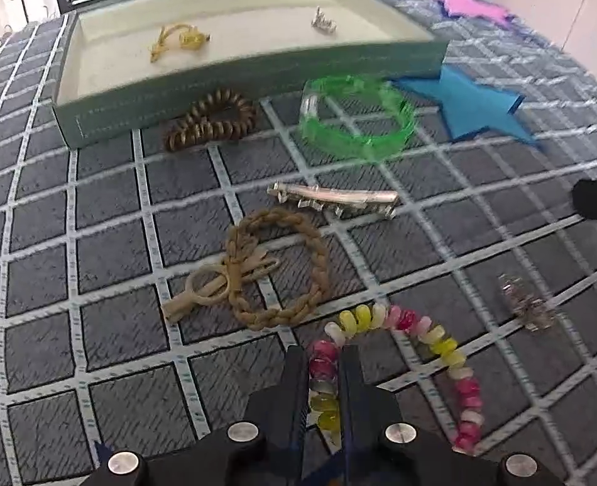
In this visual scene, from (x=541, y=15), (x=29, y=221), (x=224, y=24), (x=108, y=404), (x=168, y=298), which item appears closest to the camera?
(x=108, y=404)

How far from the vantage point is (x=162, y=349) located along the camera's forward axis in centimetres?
14.3

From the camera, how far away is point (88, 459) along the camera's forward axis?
4.45 inches

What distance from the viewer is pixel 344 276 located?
168mm

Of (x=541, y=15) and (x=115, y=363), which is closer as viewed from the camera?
(x=115, y=363)

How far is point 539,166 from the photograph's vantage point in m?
0.231

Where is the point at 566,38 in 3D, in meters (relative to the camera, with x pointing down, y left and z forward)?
(-0.927, -1.159, 1.233)

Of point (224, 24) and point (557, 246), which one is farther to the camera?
point (224, 24)

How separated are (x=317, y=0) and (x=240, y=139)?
0.275m

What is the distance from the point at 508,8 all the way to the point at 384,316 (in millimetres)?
2124

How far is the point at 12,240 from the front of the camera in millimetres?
169

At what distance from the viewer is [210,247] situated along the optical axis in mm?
174

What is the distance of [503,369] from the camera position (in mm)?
144

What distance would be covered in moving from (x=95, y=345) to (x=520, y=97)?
365 mm

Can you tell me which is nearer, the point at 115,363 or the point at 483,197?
the point at 115,363

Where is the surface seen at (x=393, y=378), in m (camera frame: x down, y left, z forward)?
(0.053, -0.036, 0.141)

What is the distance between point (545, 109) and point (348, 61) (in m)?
0.192

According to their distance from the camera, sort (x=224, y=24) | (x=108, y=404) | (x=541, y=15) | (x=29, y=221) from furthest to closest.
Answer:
(x=541, y=15)
(x=224, y=24)
(x=29, y=221)
(x=108, y=404)

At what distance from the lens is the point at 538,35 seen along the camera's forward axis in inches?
17.43

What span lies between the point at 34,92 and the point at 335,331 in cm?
31.8

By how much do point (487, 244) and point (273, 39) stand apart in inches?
9.69

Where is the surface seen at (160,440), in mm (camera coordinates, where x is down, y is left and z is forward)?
(70, 51, 121)

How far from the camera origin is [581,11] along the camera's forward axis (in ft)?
3.596
